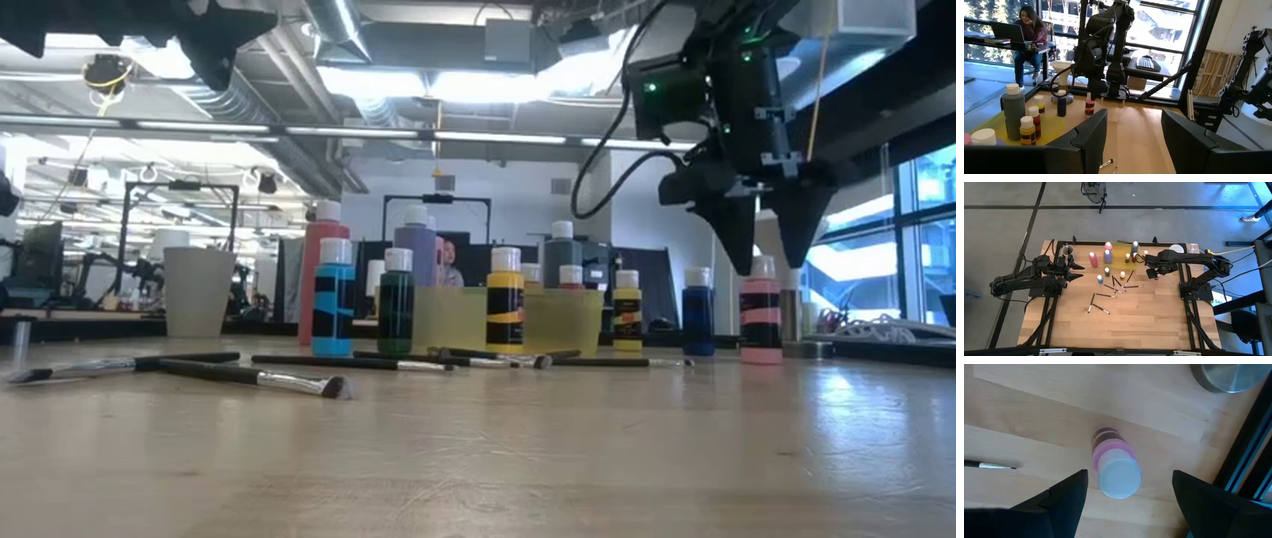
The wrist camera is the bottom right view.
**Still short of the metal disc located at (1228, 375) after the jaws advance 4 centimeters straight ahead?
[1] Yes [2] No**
[1] Yes

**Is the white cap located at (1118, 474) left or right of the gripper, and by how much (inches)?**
left by 0.4 inches

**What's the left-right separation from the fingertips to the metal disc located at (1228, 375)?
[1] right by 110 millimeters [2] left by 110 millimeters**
[1] right by 110 millimeters

